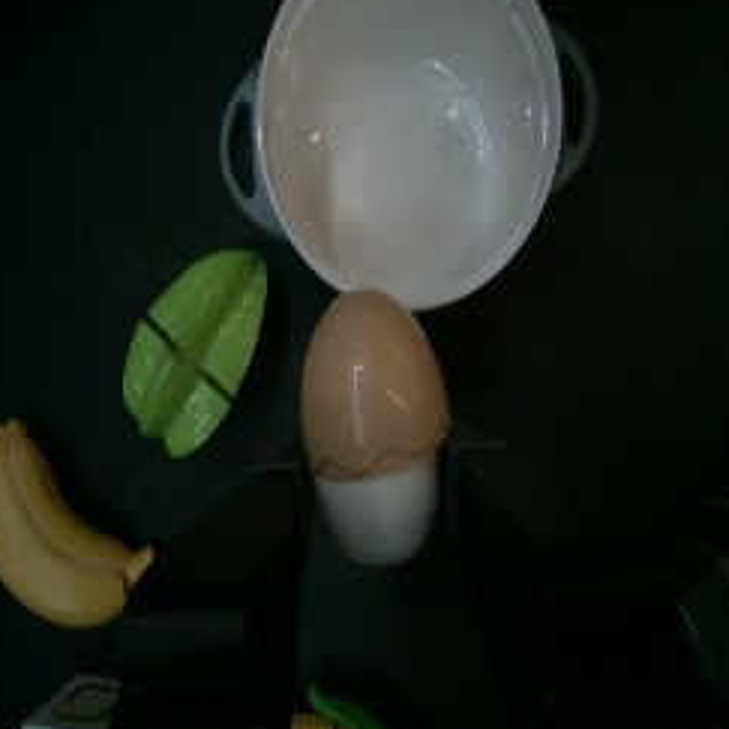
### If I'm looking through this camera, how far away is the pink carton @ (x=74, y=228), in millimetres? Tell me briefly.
I don't see the pink carton anywhere in the frame.

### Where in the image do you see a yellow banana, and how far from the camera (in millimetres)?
(x=52, y=535), 209 mm

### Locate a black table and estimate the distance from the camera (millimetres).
(x=655, y=343), 225 mm

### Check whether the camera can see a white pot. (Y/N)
Y

